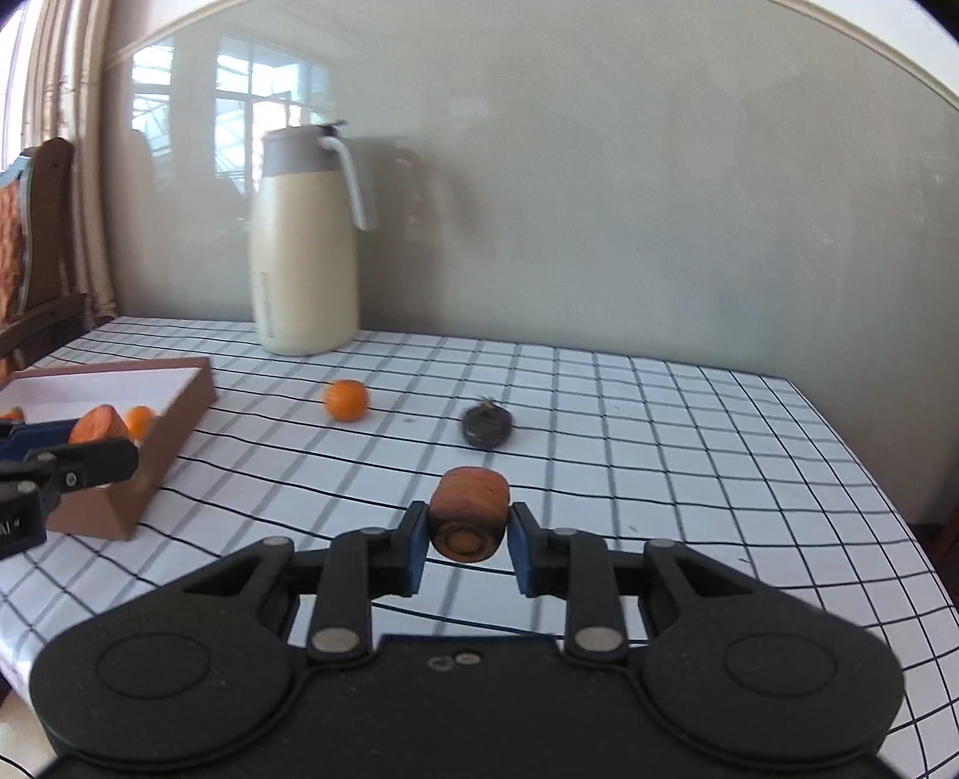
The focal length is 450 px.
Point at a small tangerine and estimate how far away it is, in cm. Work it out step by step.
Pixel: (346, 400)
Opposite edges: (322, 401), (369, 401)
Apparent size = 369 - 322 = 47 px
Physical size ≈ 4.1 cm
Distance from the camera = focal length * physical size / apparent size = 450 * 4.1 / 47 = 39.3 cm
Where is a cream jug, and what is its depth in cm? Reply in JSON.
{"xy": [306, 240], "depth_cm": 44.9}
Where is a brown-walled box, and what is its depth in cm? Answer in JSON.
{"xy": [180, 396], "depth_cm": 32.8}
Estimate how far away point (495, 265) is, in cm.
55.4
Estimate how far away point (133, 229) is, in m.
0.626
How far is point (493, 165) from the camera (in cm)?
49.5
